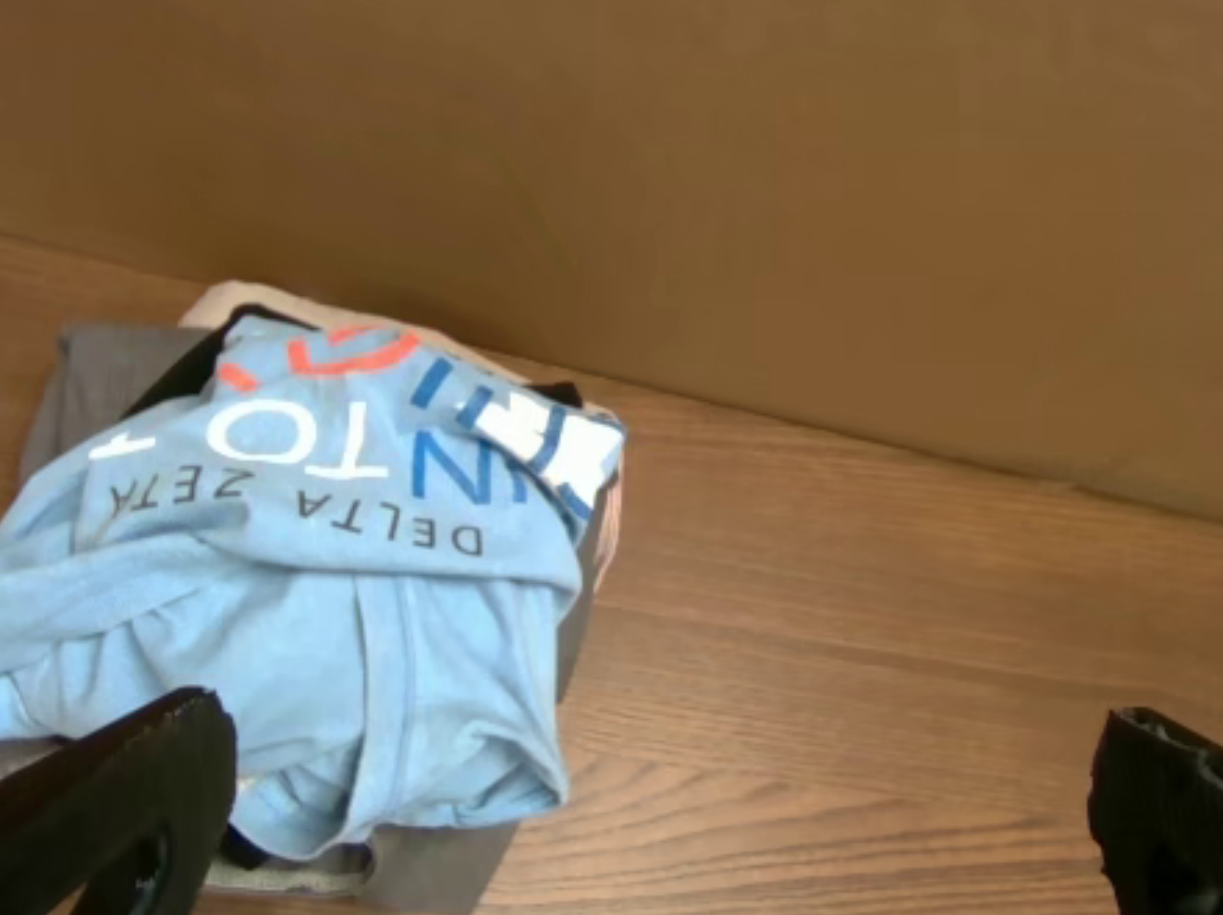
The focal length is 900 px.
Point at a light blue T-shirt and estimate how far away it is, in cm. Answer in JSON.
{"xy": [292, 547], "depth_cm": 32.4}
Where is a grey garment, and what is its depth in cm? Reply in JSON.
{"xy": [428, 866], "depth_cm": 41.1}
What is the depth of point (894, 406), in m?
0.653
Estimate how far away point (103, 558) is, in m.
0.318
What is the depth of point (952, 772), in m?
0.584
